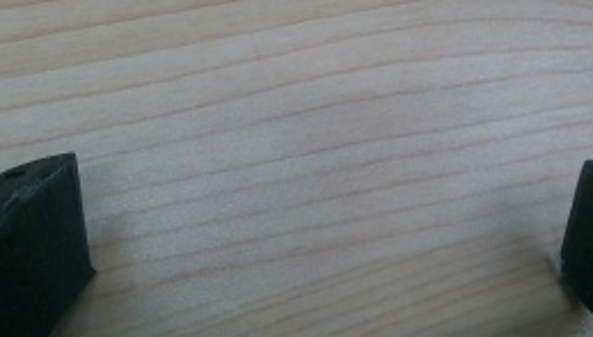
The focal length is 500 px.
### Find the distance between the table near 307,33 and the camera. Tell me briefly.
The table near 307,33 lies at roughly 120 mm from the camera.

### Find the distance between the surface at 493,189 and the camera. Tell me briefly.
The surface at 493,189 lies at roughly 105 mm from the camera.

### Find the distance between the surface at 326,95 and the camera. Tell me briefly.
The surface at 326,95 lies at roughly 113 mm from the camera.

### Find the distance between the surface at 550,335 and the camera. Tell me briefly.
The surface at 550,335 lies at roughly 94 mm from the camera.

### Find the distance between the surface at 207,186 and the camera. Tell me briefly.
The surface at 207,186 lies at roughly 103 mm from the camera.

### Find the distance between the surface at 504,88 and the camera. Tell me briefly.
The surface at 504,88 lies at roughly 116 mm from the camera.

